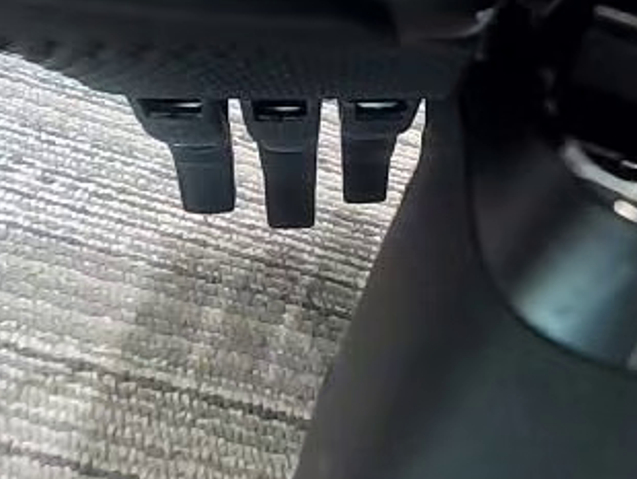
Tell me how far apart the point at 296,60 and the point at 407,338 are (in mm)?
32

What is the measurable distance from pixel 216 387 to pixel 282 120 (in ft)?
0.30

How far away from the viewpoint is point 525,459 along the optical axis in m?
0.06

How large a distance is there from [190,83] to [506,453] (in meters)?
0.06

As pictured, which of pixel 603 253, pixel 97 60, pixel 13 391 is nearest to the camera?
pixel 603 253

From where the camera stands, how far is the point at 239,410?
190mm

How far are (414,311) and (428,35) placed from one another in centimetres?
2.8

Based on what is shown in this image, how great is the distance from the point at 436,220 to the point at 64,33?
4.1 cm

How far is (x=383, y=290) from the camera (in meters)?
0.07

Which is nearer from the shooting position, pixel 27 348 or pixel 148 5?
pixel 148 5

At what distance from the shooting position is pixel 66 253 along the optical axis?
0.21 metres

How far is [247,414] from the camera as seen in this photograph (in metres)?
0.19

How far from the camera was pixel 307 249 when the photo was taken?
225 mm

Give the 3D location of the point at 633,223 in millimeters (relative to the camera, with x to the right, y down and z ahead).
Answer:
(26, -1, 49)

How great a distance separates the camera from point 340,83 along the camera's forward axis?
71 mm

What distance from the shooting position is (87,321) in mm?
198

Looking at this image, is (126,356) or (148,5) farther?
(126,356)

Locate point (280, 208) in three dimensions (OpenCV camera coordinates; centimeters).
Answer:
(-1.0, -0.9, 17.4)

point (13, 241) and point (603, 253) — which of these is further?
point (13, 241)

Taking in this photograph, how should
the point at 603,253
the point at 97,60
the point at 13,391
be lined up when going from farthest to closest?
the point at 13,391
the point at 97,60
the point at 603,253

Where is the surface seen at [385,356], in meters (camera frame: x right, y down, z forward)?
(0.008, 0.013, 0.070)

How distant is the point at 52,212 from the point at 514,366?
19.4cm

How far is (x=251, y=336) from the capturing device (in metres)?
0.20
